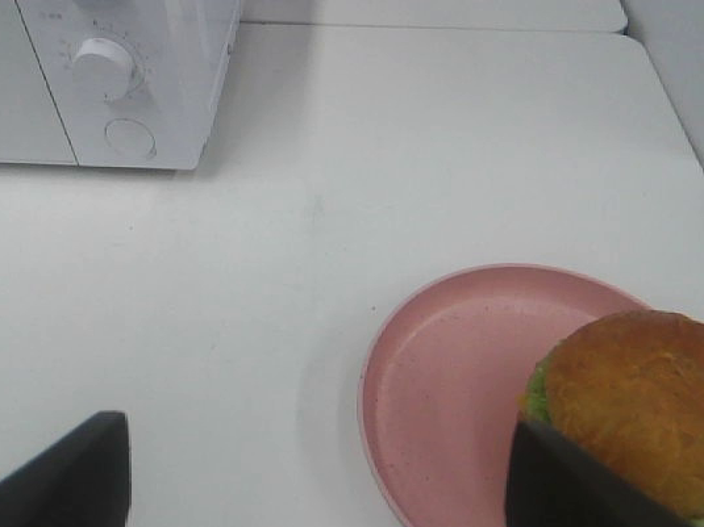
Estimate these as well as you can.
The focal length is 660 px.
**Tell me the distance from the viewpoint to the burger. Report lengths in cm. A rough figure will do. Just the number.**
28

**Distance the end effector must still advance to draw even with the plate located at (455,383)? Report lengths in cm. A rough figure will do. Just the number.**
25

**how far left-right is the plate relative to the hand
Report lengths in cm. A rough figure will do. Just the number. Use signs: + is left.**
-8

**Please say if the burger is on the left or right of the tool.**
right

